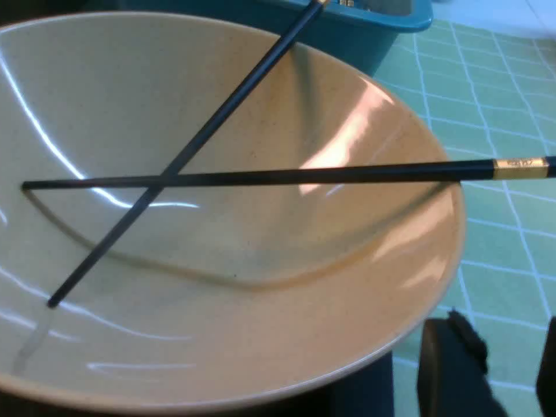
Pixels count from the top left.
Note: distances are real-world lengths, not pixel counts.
dist the spot at pixel column 437, row 379 to the spot at pixel column 431, row 120: 318 mm
camera range to the spot at pixel column 431, row 120: 378 mm
measured depth of the spot at pixel column 347, row 310: 197 mm
depth order the spot at pixel column 472, row 309 vs the spot at pixel column 437, row 379 - farther: The spot at pixel column 472, row 309
the spot at pixel column 216, row 68 camera depth: 271 mm
